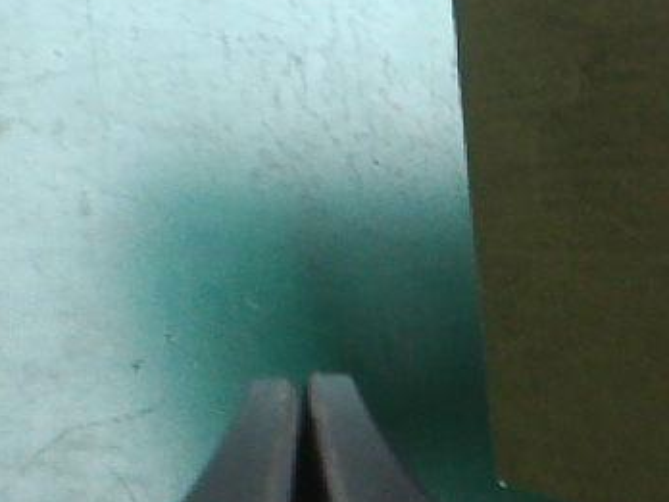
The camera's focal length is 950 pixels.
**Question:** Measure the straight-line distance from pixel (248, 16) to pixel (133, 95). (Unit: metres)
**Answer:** approximately 0.060 m

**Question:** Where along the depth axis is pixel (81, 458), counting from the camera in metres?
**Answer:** approximately 0.260 m

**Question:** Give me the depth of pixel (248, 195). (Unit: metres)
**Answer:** approximately 0.315 m

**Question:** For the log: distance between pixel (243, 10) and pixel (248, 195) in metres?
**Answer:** approximately 0.074 m

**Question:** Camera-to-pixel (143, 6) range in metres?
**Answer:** approximately 0.319 m

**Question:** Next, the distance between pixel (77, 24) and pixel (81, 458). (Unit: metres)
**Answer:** approximately 0.138 m

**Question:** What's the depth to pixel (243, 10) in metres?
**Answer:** approximately 0.340 m

